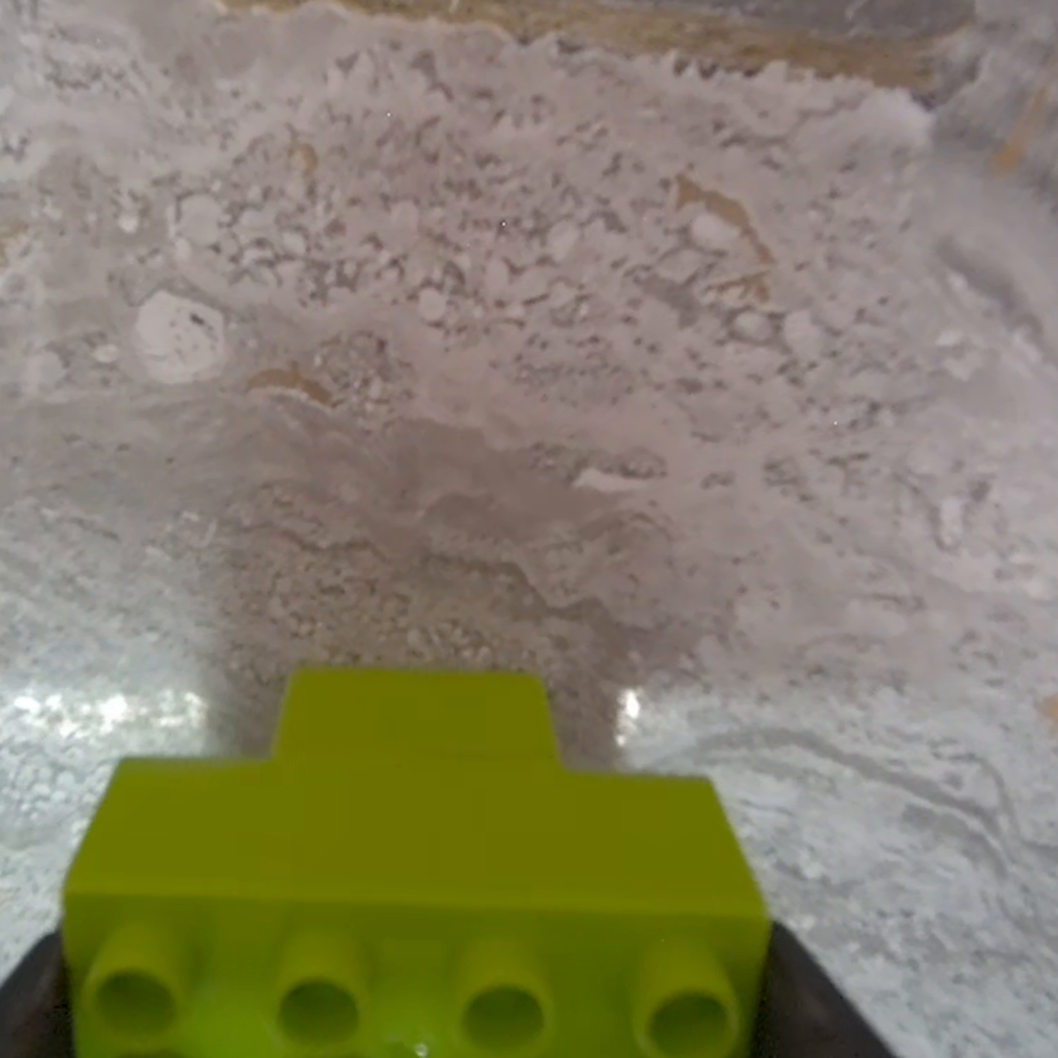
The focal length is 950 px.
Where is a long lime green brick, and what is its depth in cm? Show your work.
Position in the image: (418, 949)
Edge pixels: (65, 923), (764, 949)
Size in pixels = sqrt((764 - 65)**2 + (949 - 923)**2) = 699 px
Actual size ~ 6.2 cm
Distance = focal length * actual size / size in pixels = 950 * 6.2 / 699 = 8.4 cm
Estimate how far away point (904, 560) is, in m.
0.117
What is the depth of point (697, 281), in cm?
10.8
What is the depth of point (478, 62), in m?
0.102
